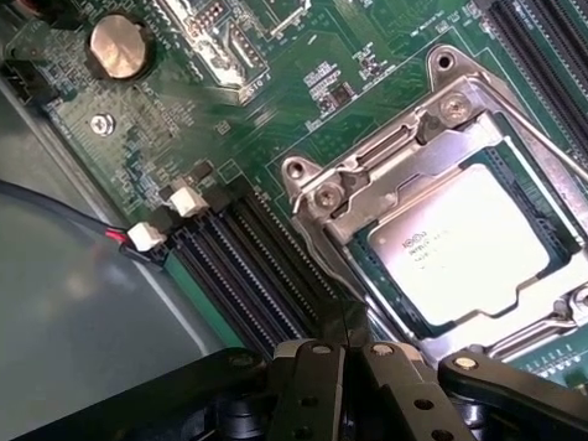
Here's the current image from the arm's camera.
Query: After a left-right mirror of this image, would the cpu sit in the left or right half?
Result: left
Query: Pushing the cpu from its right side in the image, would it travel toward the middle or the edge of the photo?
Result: the middle
